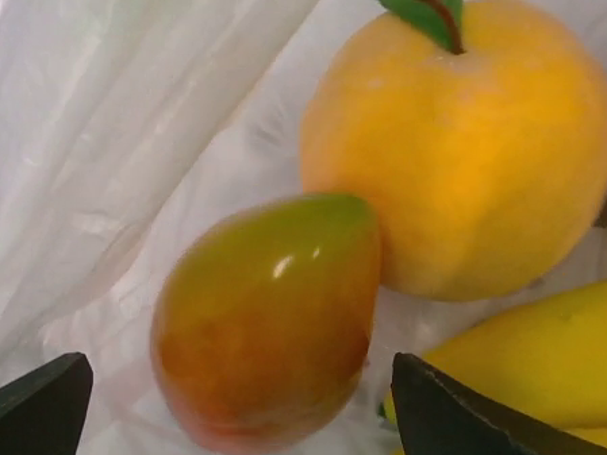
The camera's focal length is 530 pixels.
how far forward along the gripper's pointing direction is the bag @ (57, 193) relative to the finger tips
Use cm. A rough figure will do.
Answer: roughly 12 centimeters
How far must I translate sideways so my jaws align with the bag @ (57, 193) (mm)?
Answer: left 92 millimeters
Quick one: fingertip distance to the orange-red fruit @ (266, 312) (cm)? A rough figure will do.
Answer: roughly 4 centimeters
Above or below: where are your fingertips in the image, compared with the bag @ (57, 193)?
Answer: below
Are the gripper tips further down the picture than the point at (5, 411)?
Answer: no
